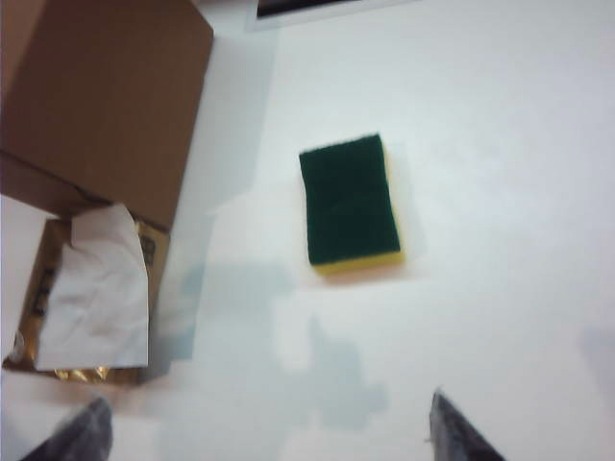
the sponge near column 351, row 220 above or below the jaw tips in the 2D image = above
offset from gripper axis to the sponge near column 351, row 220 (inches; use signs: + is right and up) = 1.3, -3.4
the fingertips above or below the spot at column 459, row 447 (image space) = above
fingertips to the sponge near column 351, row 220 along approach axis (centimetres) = 22.6
